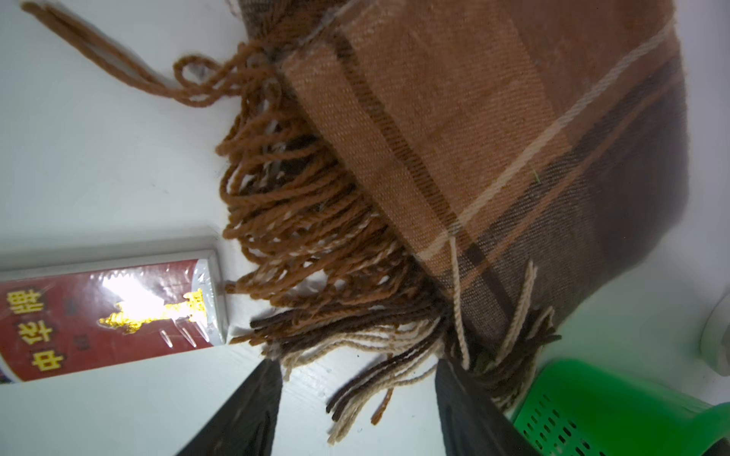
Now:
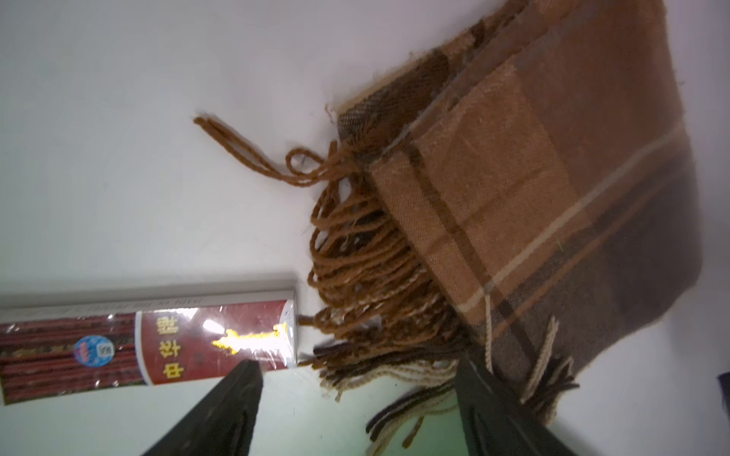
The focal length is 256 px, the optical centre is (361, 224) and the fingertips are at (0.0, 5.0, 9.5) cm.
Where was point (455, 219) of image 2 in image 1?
[407, 141]
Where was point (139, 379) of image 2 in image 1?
[1, 375]
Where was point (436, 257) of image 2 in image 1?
[385, 191]
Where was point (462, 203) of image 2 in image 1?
[415, 119]
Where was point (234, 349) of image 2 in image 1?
[132, 326]
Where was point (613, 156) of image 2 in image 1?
[595, 63]
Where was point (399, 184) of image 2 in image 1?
[325, 89]
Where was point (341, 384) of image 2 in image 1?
[289, 360]
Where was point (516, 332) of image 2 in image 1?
[490, 282]
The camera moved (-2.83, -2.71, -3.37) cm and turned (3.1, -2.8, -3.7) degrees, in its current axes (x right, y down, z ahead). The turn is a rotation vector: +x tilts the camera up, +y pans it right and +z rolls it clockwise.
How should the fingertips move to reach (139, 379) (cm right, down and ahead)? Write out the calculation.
Same point in image 1: (1, 375)
Lens distortion: small
Corrected for the turn = (1, 375) rotated by (-3.1, 2.8, 3.7) degrees = (17, 361)
Shift in x = 17 - 139 = -122 px
Pixels from centre = 17 - 361 = -344 px
Depth = (focal length × move right - pixels from centre × move ahead) / shift = (256 × (-2.83) - (-344) × (-3.37)) / (-122) = (-724.48 - 1159.28) / (-122) = -1883.76 / (-122) = 15.4 cm
Right of the camera ≈ -13.4 cm
Down from the camera ≈ 8.7 cm
Offset = (right, down, depth) - fingertips = (-13.4, 8.7, 15.4) - (0.0, 5.0, 9.5) = (-13.4, 3.7, 5.9) cm
Between the fingers? no
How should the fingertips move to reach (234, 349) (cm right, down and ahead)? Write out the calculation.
Same point in image 1: (132, 326)
Lens distortion: small
Corrected for the turn = (132, 326) rotated by (-3.1, 2.8, 3.7) degrees = (143, 323)
Shift in x = 143 - 234 = -91 px
Pixels from centre = 143 - 361 = -218 px
Depth = (focal length × move right - pixels from centre × move ahead) / shift = (256 × (-2.83) - (-218) × (-3.37)) / (-91) = (-724.48 - 734.66) / (-91) = -1459.14 / (-91) = 16.0 cm
Right of the camera ≈ -8.0 cm
Down from the camera ≈ 7.3 cm
Offset = (right, down, depth) - fingertips = (-8.0, 7.3, 16.0) - (0.0, 5.0, 9.5) = (-8.0, 2.3, 6.5) cm
Between the fingers? no
